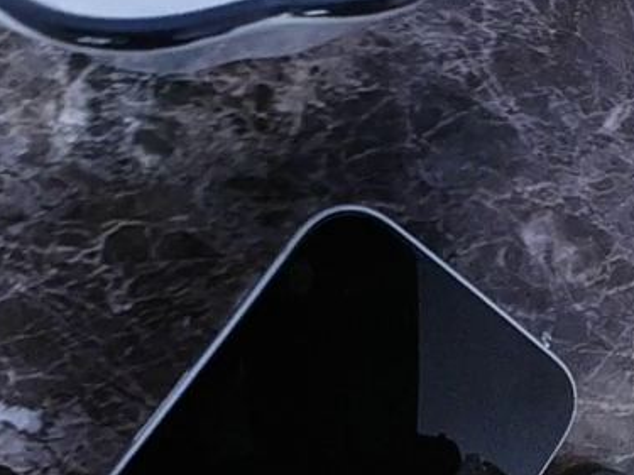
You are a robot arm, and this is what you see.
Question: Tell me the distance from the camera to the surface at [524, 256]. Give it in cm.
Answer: The surface at [524, 256] sits about 11.7 cm away.

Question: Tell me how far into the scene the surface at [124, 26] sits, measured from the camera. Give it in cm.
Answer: I'd say 6.1 cm.

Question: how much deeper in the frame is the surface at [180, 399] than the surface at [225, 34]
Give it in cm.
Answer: Around 3.5 cm, I think.

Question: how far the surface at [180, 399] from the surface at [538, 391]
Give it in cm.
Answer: 7.3 cm or so.

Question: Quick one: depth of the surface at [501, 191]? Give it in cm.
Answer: Its depth is about 11.7 cm.

